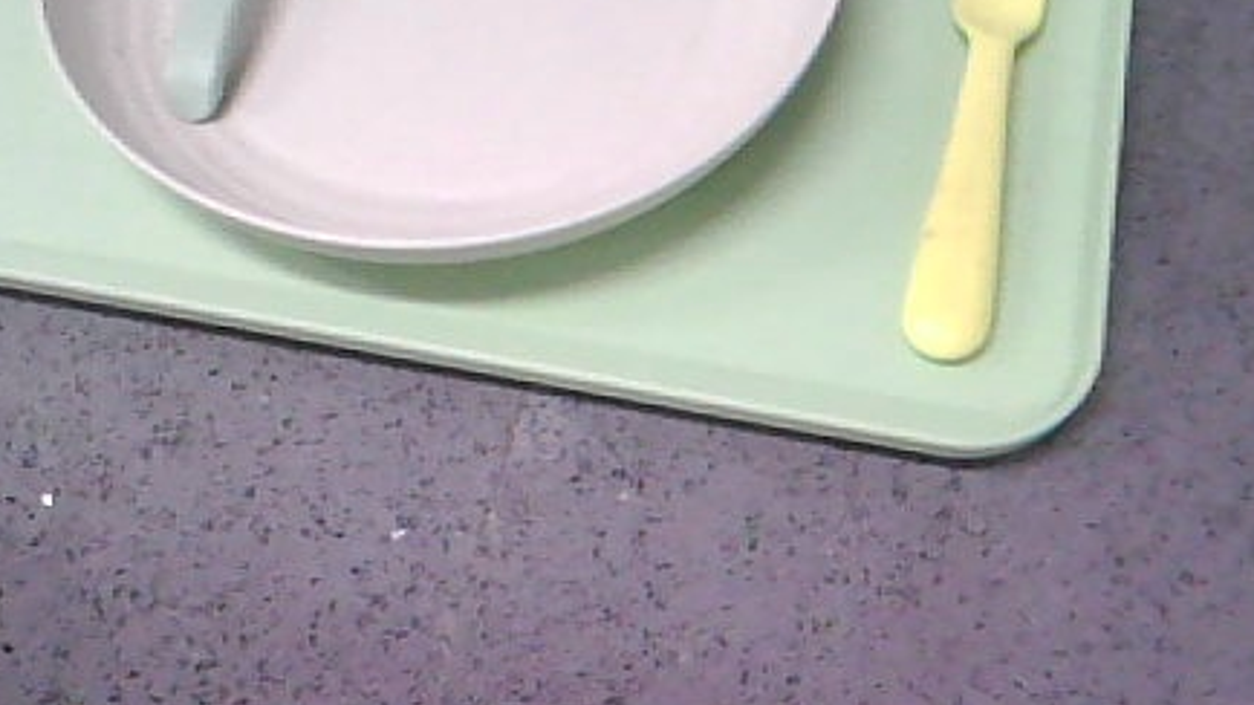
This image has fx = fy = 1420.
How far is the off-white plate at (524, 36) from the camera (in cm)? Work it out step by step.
Real size ≈ 20.1 cm
Edge pixels: (56, 50), (813, 50)
Size in pixels = 813 − 56 = 757 px
Distance = focal length × real size ÷ size in pixels = 1420 × 20.1 ÷ 757 = 37.7 cm
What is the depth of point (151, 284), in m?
0.378
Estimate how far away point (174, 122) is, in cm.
39.8
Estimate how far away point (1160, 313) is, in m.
0.366
